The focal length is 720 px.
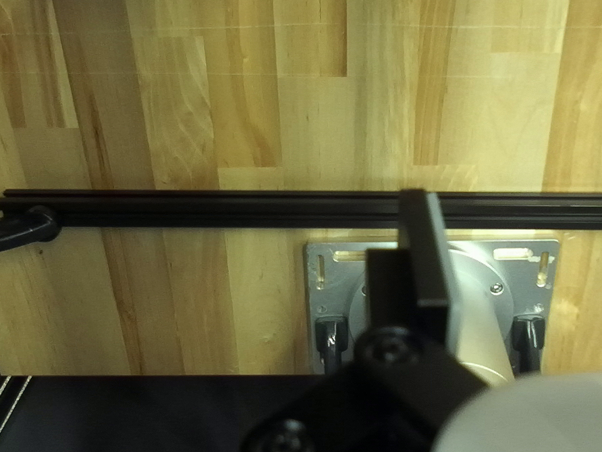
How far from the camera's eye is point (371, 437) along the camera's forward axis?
98mm

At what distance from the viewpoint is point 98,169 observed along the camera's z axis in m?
0.513

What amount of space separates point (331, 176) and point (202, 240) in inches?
4.36

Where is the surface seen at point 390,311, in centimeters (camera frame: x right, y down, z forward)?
(1.5, 1.4, 11.6)

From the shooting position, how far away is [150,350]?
1.951 feet

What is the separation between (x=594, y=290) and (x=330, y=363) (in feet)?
0.702

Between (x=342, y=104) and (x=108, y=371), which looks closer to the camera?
(x=342, y=104)

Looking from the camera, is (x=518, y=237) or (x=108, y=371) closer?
(x=518, y=237)

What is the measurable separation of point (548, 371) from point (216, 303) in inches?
11.02

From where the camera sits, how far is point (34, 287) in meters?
0.567

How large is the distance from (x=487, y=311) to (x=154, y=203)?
24.3cm

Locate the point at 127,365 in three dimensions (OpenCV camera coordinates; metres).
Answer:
(-0.145, 0.116, 0.603)

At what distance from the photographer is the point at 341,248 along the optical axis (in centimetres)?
52.8

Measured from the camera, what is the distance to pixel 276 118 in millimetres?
485

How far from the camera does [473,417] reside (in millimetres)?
73

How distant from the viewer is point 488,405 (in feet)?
0.244

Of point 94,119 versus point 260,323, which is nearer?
point 94,119

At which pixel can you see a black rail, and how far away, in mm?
[364, 210], 504 mm
